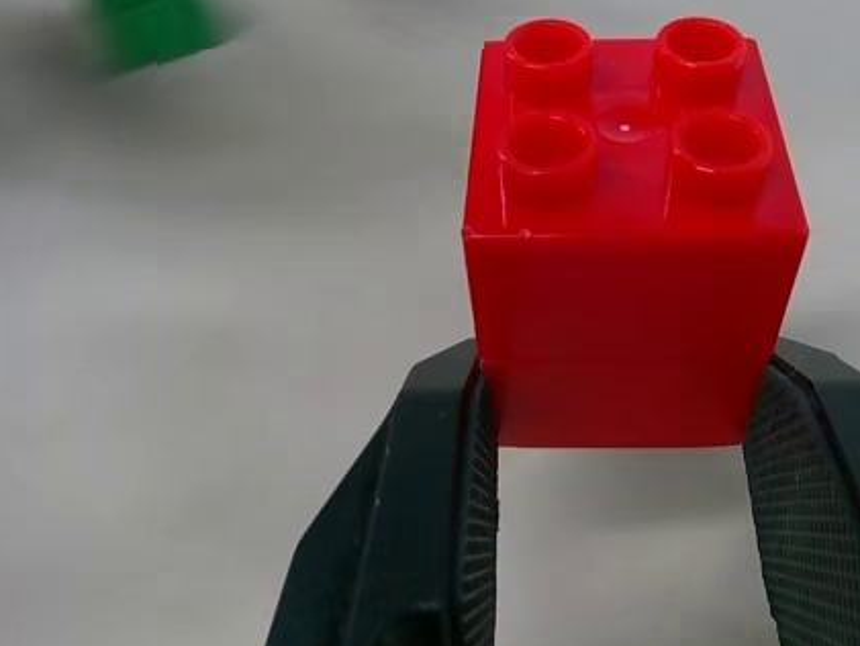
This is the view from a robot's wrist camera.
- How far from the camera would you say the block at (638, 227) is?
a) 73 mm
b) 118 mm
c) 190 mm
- a) 73 mm
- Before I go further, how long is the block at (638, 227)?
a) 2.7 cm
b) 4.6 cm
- b) 4.6 cm
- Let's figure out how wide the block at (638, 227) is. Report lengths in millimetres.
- 30 mm.
